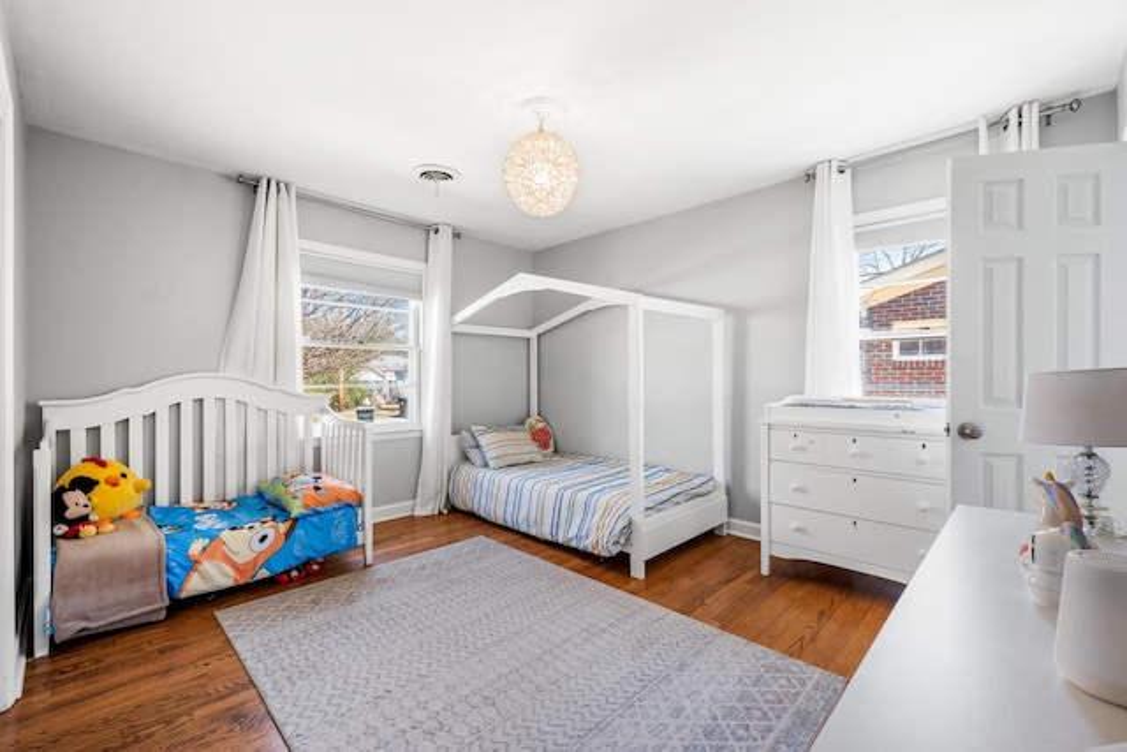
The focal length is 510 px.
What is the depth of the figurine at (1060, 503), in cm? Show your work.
Endpoints: (1050, 472), (1050, 528)
Physical size ≈ 11.0 cm
Size in the image = 528 - 472 = 56 px
Distance = focal length * physical size / size in the image = 510 * 11.0 / 56 = 100.2 cm
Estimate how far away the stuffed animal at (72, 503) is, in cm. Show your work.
Endpoints: (75, 476), (75, 538)
Physical size ≈ 26.9 cm
Size in the image = 538 - 476 = 62 px
Distance = focal length * physical size / size in the image = 510 * 26.9 / 62 = 221.3 cm
